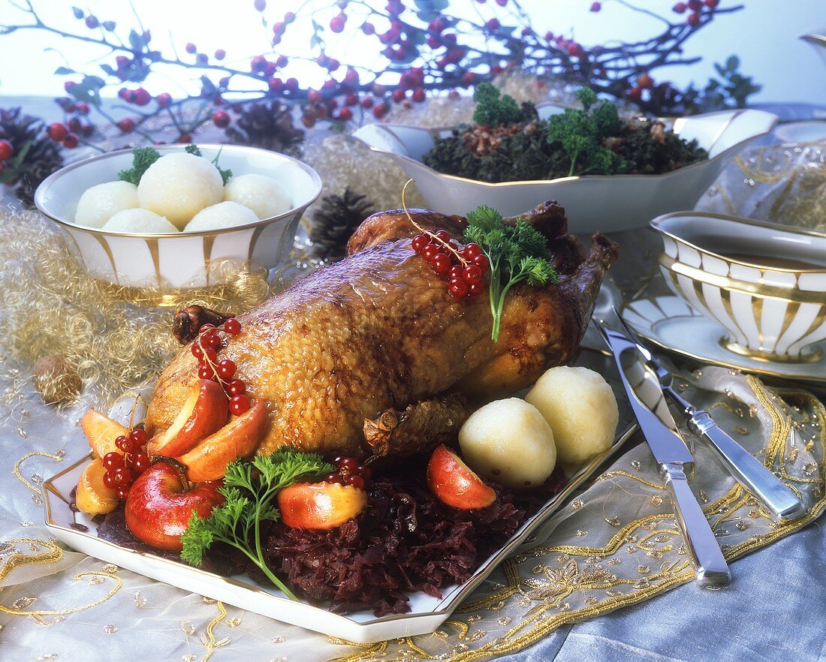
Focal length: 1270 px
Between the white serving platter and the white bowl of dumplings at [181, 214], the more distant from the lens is the white bowl of dumplings.
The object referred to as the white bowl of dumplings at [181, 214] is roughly 21 cm long.
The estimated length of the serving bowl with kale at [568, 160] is 36 cm.
